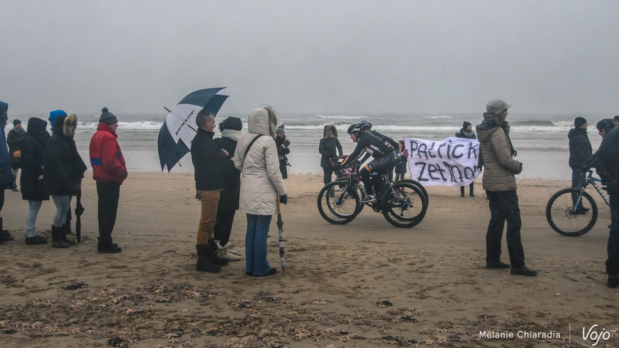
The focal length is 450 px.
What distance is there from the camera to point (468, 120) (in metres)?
66.5

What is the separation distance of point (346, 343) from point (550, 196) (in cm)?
921

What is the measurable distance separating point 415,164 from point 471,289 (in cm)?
692

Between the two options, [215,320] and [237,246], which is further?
[237,246]

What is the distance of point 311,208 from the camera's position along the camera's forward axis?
9648 millimetres

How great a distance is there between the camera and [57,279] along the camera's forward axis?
4680 mm

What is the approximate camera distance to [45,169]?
5879 mm

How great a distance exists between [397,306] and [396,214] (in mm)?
3876

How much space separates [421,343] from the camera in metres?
3.25

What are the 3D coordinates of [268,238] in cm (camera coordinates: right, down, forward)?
(-61, 96, 674)

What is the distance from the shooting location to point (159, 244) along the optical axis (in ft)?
21.0

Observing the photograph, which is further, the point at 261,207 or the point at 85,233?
the point at 85,233

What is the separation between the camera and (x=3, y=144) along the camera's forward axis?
601 centimetres

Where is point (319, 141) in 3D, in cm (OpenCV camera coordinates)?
(64, -220, 3056)

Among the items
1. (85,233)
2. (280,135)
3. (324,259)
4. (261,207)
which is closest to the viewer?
(261,207)

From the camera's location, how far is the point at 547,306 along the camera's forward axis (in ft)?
13.0

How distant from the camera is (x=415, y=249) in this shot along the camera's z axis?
20.2 ft

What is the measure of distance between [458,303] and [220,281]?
2.34m

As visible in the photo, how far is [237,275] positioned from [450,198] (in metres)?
7.16

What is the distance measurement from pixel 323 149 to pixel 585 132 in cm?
545

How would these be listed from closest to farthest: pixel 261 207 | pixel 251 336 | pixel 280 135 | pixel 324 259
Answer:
pixel 251 336, pixel 261 207, pixel 324 259, pixel 280 135

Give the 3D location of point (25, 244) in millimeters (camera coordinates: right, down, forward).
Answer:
(-3880, 961, 6223)

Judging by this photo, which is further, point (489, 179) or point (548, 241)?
point (548, 241)
